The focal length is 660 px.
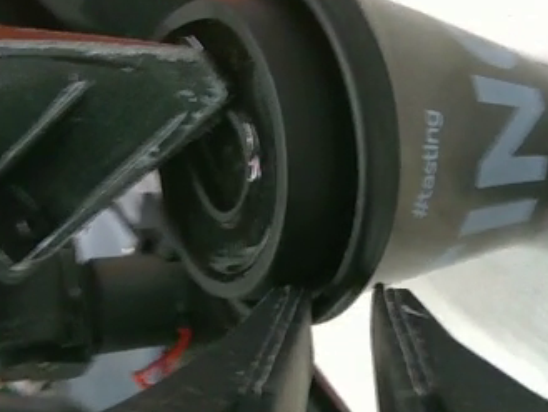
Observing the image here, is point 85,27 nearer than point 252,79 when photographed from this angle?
No

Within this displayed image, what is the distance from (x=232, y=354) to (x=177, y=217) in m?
0.081

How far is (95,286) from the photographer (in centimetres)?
41.7

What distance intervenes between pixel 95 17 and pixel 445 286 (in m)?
0.152

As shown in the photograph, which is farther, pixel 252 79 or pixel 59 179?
pixel 59 179

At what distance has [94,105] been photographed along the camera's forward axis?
0.159 m

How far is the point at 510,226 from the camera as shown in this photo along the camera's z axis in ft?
0.570

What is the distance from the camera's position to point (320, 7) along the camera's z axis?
13.1 centimetres

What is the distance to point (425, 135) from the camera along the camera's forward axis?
135mm

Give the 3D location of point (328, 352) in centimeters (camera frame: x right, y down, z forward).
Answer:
(2.6, 6.9, 31.0)

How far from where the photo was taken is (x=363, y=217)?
0.130 m

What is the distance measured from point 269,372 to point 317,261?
0.047 metres

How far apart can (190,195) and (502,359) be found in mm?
121

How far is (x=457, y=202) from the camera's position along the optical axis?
5.83 inches

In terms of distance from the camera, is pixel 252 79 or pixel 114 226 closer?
pixel 252 79

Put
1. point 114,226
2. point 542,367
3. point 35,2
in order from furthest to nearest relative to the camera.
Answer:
point 114,226 → point 35,2 → point 542,367

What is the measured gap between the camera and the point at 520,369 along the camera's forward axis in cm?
20.9

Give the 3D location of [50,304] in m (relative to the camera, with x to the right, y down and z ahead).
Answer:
(-0.125, 0.055, 0.385)

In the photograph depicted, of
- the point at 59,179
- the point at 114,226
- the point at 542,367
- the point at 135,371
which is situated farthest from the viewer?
the point at 114,226

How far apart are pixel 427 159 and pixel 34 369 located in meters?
0.317

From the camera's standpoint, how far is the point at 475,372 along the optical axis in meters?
0.090

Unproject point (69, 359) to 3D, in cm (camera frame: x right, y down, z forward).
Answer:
(-11.8, 8.9, 39.6)

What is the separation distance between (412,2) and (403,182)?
0.145 m
